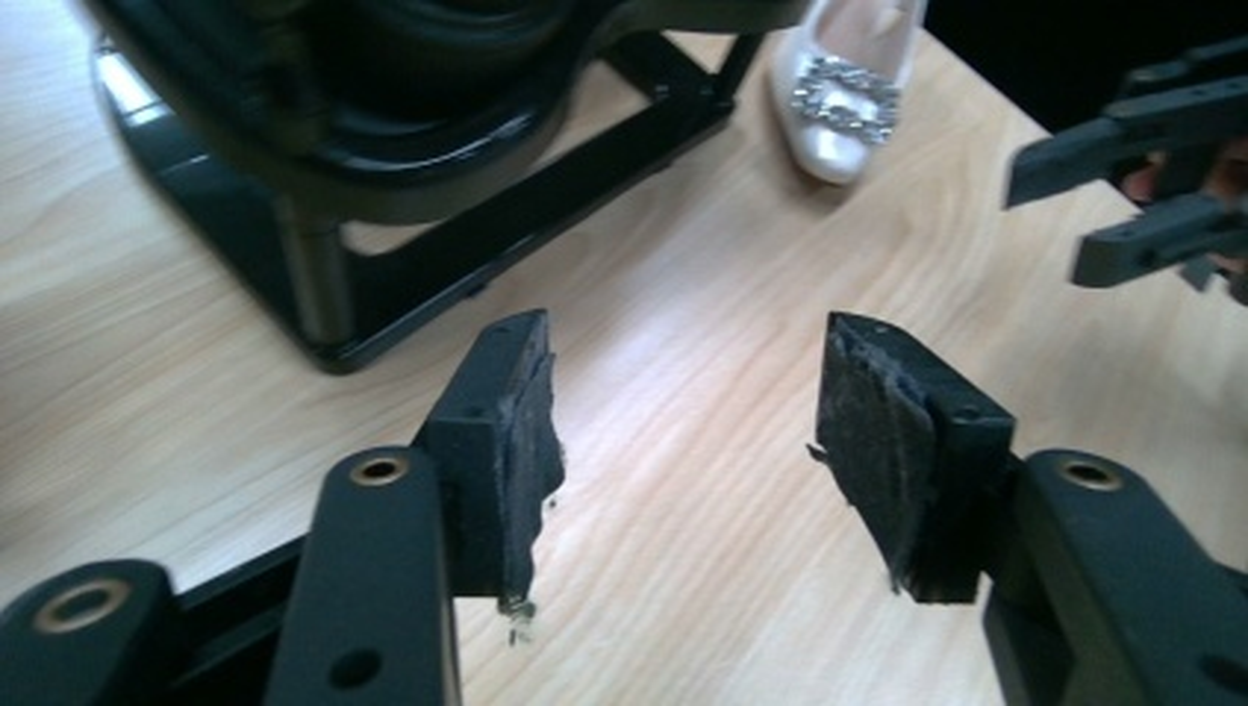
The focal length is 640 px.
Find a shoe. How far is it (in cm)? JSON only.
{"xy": [825, 113], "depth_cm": 34.1}
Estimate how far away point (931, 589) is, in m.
0.081
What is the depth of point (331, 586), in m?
0.057
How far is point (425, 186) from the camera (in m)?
0.160
